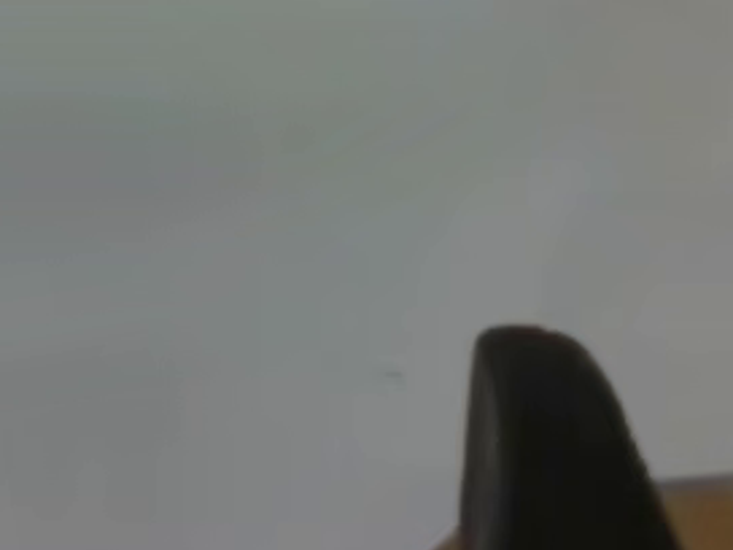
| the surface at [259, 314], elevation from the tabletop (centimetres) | 0 |
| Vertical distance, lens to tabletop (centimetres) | 48 |
